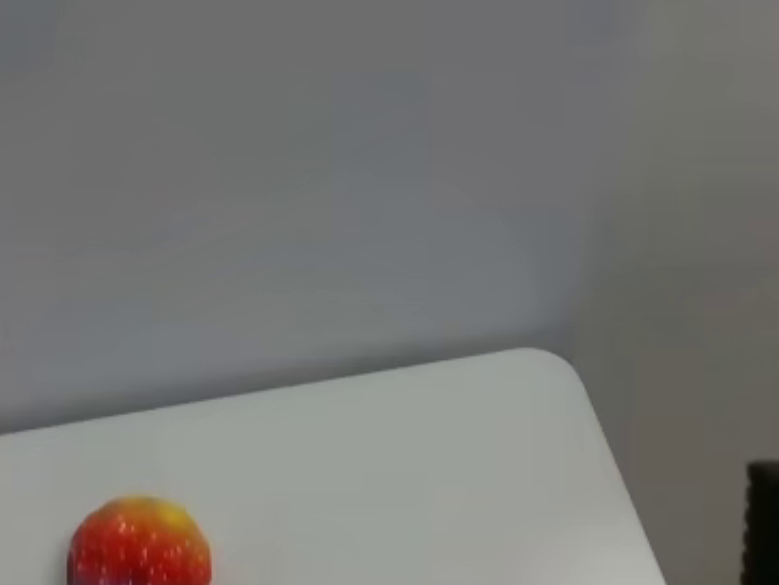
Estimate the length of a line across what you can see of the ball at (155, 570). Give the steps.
Actual size ≈ 6.5 cm
Endpoints: (67, 570), (210, 570)
Apparent size = 210 - 67 = 143 px
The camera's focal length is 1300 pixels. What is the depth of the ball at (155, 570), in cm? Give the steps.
Depth = focal length * actual size / apparent size = 1300 * 6.5 / 143 = 59.1 cm
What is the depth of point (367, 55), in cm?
55.7
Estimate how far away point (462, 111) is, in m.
0.591
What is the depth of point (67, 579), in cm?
60.4
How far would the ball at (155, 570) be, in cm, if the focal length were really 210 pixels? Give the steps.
Depth = focal length * actual size / apparent size = 210 * 6.5 / 143 = 9.5 cm
